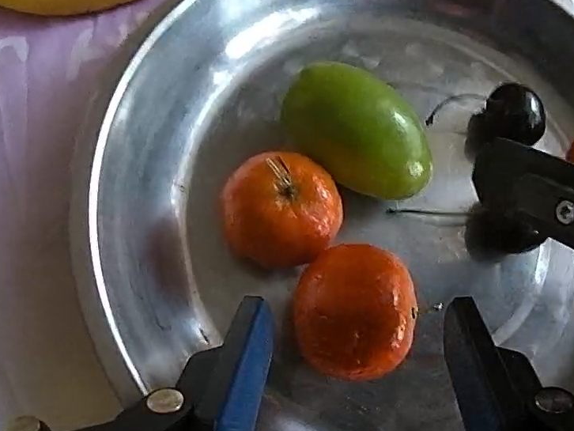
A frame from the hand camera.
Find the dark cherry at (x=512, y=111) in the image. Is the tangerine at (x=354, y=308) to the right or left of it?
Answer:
left
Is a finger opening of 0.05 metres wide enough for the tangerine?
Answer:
yes
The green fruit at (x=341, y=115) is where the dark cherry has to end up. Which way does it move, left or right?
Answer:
left
